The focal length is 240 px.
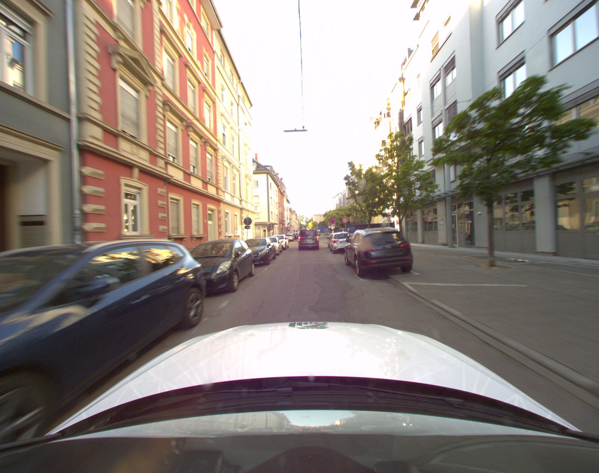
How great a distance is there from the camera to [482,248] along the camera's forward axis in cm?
1366

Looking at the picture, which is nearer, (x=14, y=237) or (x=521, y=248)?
(x=14, y=237)

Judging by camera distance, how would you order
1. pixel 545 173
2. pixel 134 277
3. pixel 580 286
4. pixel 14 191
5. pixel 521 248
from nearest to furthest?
1. pixel 134 277
2. pixel 580 286
3. pixel 14 191
4. pixel 545 173
5. pixel 521 248

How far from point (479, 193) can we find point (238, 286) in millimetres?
8098

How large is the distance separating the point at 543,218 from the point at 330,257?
10009 millimetres

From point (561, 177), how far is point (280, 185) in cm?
5750

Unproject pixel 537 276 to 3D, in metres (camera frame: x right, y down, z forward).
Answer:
(6.33, 1.04, 6.19)

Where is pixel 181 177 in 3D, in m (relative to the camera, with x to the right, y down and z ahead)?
(-6.24, -3.11, 12.70)

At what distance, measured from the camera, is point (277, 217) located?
5401 cm

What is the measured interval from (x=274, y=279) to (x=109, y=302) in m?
5.83

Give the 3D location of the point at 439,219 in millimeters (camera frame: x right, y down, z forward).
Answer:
(10750, -1259, 17950)

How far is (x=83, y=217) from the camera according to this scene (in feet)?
23.1

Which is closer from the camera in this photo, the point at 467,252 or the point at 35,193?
the point at 35,193

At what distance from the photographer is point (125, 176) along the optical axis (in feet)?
27.9

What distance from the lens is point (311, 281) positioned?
760 cm

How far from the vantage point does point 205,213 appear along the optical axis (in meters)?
15.5

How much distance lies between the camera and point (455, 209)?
17.8 meters

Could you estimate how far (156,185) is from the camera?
1025 centimetres

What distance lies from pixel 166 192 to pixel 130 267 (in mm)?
9143

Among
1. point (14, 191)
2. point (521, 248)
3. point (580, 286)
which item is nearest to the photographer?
point (580, 286)

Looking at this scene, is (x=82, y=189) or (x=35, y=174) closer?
(x=35, y=174)

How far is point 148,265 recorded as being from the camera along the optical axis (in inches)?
130

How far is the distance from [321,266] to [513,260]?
750 centimetres
